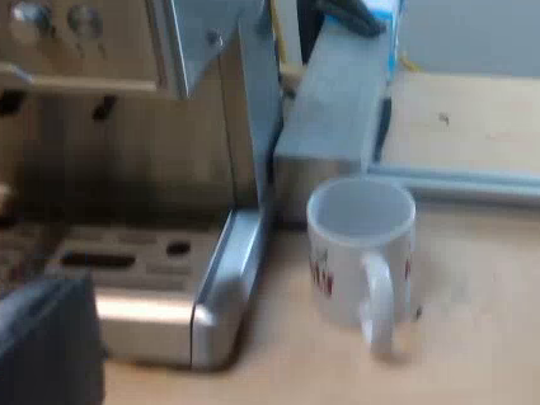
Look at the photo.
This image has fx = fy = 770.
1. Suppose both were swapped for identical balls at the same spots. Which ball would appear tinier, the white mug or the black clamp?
the black clamp
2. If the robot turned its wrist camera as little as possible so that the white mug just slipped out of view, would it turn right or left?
left
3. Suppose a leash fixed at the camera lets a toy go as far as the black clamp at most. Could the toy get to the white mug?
yes
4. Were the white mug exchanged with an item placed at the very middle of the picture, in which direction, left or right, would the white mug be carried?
left
